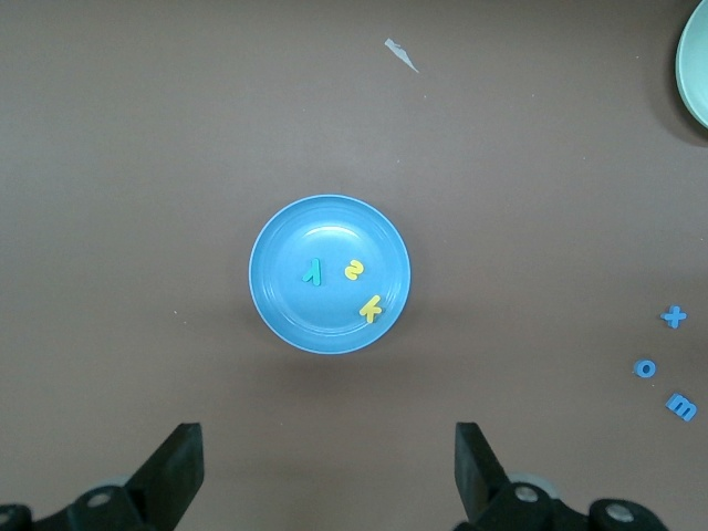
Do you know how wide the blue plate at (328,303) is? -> 19.7cm
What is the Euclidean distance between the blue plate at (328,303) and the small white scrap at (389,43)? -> 33.1cm
